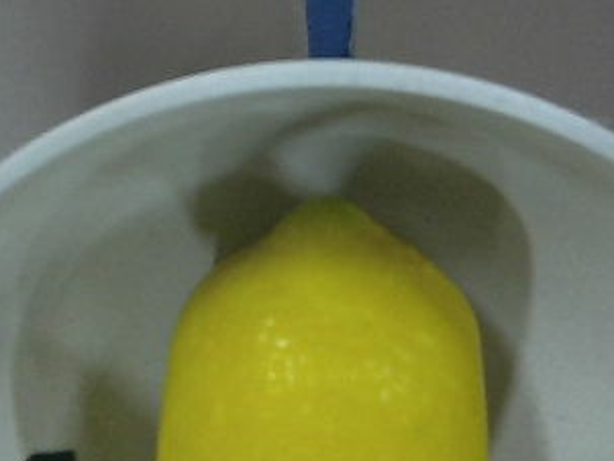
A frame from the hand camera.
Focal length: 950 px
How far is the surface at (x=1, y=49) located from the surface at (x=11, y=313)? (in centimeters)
6 cm
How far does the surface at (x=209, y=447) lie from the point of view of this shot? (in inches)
6 in
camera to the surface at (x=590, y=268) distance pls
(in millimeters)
199 mm
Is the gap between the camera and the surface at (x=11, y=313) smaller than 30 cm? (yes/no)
yes
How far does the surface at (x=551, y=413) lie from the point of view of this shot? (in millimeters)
208 mm
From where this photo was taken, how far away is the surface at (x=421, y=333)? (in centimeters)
15 cm
